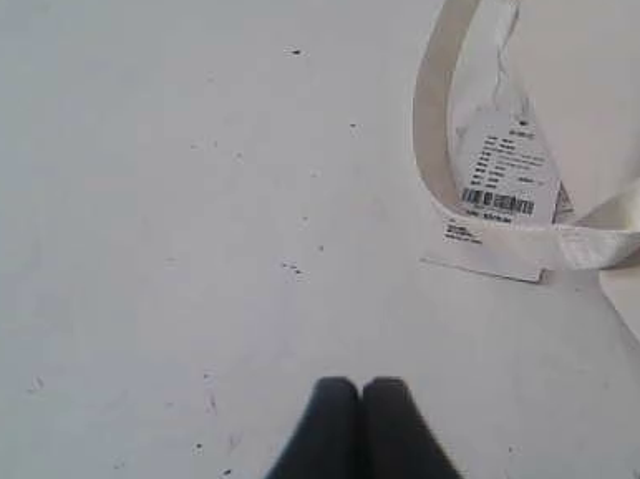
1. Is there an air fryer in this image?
No.
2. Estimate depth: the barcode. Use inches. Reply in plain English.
Its depth is about 14.1 inches.
